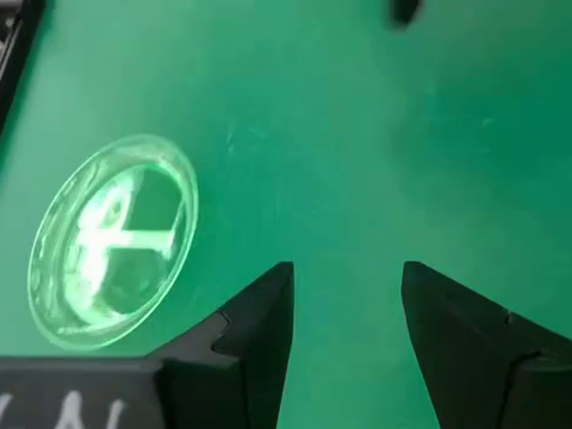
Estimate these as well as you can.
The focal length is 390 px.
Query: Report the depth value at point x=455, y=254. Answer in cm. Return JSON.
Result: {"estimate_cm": 17.3}
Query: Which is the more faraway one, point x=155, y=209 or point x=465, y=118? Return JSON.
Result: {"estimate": "point x=155, y=209"}
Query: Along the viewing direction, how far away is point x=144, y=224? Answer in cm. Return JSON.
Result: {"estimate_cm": 27.5}
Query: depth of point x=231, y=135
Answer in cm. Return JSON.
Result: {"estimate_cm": 26.9}
